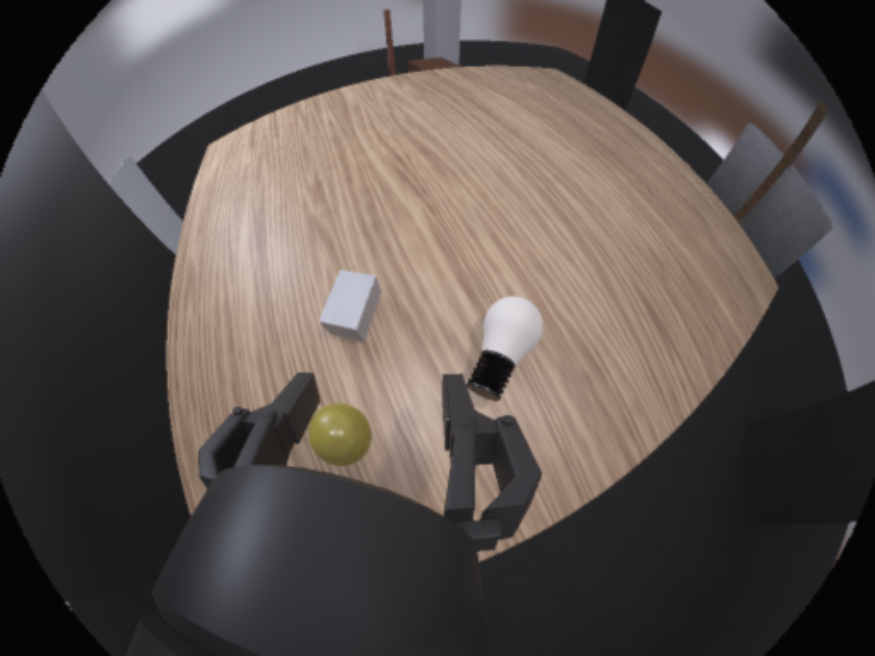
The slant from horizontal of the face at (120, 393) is 90 deg.
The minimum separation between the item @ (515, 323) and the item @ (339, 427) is 6.9 centimetres.
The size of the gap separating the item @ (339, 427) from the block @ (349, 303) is 5.1 centimetres.
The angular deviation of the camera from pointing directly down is 22 deg.
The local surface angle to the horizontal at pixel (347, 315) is 0 deg.
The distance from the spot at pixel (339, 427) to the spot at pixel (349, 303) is 9.1 centimetres.
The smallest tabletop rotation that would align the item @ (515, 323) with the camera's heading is 28 deg.
